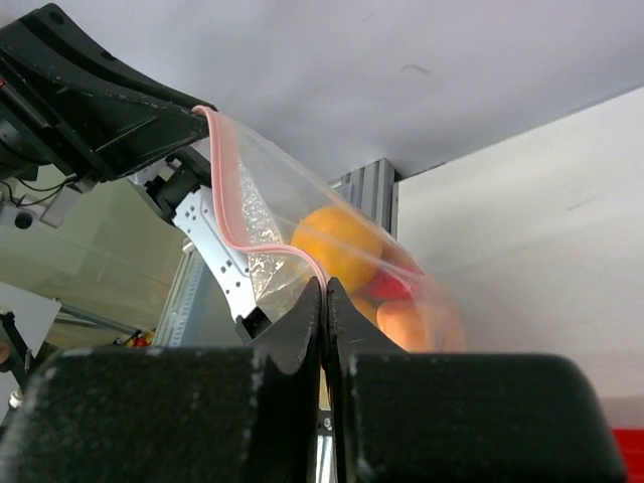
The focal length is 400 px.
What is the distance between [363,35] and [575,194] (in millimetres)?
294

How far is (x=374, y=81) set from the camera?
0.508m

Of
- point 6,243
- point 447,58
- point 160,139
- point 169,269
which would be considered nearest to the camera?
point 160,139

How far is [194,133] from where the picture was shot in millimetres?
270

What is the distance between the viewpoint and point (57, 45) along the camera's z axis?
24.8cm

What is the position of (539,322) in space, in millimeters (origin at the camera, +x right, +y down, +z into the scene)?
(199, 74, 364)

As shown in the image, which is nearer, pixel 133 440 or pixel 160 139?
pixel 133 440

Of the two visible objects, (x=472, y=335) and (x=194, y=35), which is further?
(x=194, y=35)

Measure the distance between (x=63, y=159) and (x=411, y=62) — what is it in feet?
1.283

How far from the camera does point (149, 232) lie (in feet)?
5.341

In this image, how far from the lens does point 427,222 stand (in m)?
0.518

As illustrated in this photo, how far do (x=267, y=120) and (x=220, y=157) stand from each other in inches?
15.32

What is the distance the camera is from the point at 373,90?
0.520 meters

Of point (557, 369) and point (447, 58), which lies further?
point (447, 58)

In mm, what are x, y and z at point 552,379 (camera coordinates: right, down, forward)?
(20, 12, 34)

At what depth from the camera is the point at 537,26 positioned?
1.381 feet

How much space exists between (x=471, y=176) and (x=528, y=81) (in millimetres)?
130

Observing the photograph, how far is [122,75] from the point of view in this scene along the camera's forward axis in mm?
263

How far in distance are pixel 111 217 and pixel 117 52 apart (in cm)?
115.3

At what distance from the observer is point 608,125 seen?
1.349ft

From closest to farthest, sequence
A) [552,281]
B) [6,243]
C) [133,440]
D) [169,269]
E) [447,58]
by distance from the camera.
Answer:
1. [133,440]
2. [552,281]
3. [447,58]
4. [6,243]
5. [169,269]

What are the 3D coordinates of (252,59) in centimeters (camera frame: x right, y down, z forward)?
(-9.6, -23.7, 50.5)

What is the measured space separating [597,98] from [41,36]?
1.820ft
